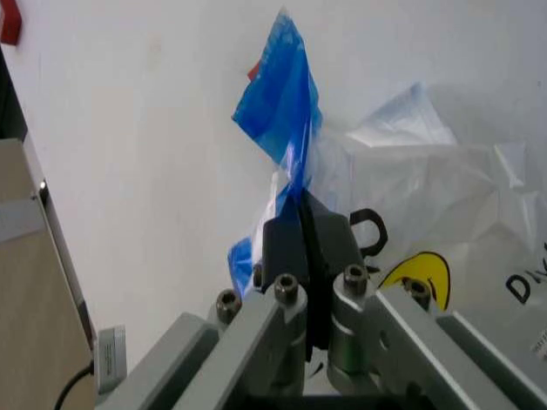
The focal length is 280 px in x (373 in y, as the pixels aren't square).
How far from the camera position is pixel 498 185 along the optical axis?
28.6cm

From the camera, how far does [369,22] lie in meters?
0.34

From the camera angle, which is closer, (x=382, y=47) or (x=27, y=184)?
(x=382, y=47)

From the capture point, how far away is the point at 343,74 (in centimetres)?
36.6

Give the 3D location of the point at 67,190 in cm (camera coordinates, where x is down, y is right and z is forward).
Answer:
(-3.2, -58.6, 79.2)

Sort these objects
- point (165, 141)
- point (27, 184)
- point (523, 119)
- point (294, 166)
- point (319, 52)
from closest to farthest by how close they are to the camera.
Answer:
point (294, 166), point (523, 119), point (319, 52), point (165, 141), point (27, 184)

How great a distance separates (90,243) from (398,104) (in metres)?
0.80

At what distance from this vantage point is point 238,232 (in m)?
0.49

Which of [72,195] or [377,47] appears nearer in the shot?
[377,47]

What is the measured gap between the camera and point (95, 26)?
24.70 inches

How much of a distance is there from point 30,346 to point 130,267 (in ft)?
5.28

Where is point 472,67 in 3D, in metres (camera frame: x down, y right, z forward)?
(-0.109, 0.210, 0.297)

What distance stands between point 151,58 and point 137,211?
25.3 cm

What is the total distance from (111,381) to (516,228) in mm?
407

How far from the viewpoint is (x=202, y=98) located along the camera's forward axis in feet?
1.63

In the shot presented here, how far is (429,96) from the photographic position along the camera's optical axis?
32.0 cm

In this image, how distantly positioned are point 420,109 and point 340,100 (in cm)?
10.4

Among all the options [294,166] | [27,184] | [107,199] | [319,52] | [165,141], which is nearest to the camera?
[294,166]

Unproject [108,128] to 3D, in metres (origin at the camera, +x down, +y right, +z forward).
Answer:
(-0.134, -0.384, 0.651)

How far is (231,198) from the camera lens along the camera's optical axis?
491 mm

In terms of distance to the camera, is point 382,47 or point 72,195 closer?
point 382,47

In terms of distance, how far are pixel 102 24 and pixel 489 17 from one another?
27.42 inches

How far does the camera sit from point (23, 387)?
1607 mm
